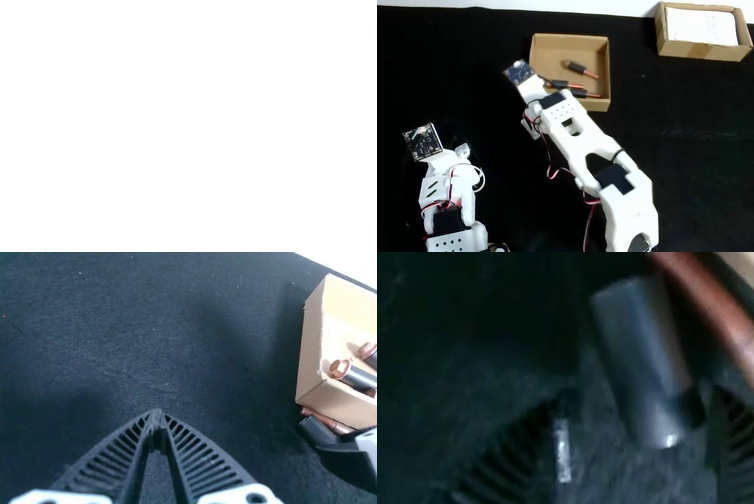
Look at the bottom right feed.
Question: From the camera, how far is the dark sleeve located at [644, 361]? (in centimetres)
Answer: 12 cm

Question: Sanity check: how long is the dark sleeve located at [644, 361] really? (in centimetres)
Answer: 4 cm

